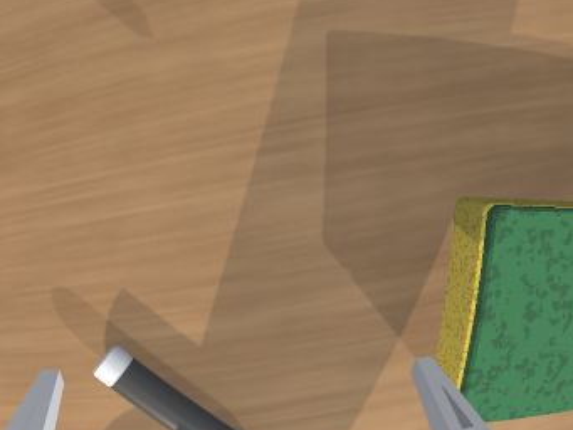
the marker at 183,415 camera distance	16 cm.
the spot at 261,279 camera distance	16 cm.
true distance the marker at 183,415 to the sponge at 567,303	14 cm.
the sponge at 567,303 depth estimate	13 cm.
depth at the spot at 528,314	13 cm.
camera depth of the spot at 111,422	17 cm.
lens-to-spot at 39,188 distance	16 cm.
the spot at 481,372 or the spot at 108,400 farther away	The spot at 108,400.
